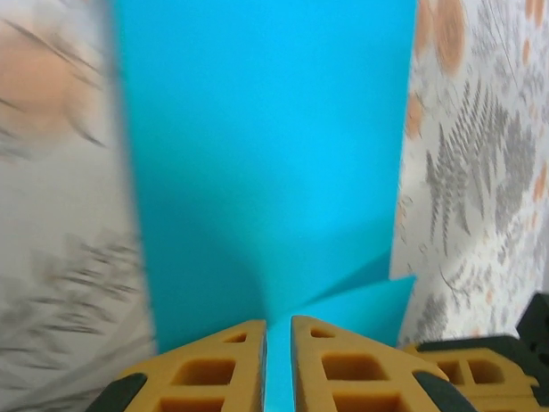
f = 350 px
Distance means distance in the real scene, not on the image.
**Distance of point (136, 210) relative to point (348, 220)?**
7.7 cm

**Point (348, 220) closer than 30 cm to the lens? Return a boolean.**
true

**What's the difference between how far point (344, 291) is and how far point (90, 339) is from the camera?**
6.3 cm

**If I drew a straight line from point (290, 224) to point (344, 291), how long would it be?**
4.2 cm

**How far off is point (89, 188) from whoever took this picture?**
6.2 cm

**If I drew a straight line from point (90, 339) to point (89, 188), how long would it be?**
2.9 cm

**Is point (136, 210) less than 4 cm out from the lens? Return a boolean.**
false

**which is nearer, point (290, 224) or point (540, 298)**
point (290, 224)

